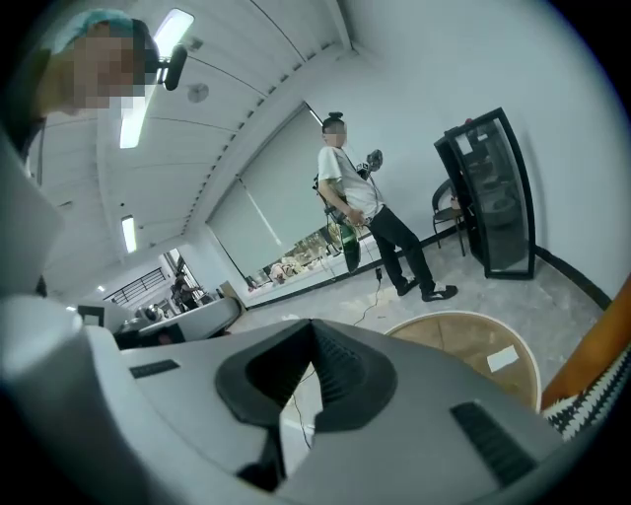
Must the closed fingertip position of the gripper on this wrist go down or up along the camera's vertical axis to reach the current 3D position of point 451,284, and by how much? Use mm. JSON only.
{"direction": "down", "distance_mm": 259}

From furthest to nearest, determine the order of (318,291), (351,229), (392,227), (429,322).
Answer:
(318,291)
(351,229)
(392,227)
(429,322)

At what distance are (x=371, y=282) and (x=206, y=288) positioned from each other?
4.829 metres

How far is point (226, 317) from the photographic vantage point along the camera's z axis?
127mm

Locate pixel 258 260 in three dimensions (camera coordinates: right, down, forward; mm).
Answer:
(-1180, 308, 3031)

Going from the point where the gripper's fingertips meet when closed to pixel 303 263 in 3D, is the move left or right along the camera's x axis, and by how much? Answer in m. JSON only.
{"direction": "left", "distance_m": 0.197}

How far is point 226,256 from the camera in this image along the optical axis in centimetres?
335.3

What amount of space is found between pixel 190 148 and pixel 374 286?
3.057 m

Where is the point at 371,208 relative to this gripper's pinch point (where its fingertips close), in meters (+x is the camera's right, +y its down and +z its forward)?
(0.398, -0.314, 0.868)

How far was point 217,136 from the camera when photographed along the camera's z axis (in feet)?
5.451

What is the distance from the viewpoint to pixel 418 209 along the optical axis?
152.7 cm

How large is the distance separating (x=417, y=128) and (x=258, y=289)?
3975 mm

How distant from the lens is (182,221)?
2898 millimetres

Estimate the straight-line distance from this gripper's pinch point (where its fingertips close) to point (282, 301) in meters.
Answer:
3.015

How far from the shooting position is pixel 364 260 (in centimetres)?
202.1

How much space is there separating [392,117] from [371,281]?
77.62 inches

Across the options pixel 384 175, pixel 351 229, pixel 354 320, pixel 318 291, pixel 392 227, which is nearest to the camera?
pixel 392 227

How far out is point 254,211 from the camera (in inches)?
102.91

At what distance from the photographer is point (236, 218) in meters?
2.836

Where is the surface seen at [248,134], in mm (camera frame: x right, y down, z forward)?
(-973, -1658, 1799)

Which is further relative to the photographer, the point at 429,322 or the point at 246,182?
the point at 246,182

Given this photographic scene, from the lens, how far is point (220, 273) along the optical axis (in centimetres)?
346.5

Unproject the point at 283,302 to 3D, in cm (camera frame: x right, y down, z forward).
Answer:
(-61.3, 110.4, 279.5)

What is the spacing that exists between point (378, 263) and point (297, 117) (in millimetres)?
2425

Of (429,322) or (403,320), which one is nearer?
(429,322)

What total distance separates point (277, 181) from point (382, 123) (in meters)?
1.693

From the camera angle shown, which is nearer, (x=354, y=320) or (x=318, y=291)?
(x=354, y=320)
